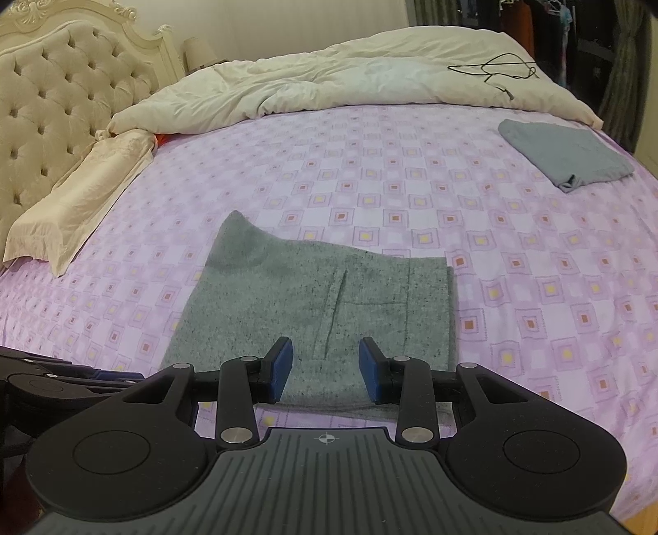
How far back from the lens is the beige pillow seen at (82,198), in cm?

67.1 cm

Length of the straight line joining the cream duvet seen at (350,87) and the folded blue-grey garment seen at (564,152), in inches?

24.4 in

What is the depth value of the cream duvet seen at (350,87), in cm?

80.0 cm

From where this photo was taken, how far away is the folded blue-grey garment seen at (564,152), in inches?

19.8 in

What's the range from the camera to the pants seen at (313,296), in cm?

36.6 cm

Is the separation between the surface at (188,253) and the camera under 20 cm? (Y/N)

N

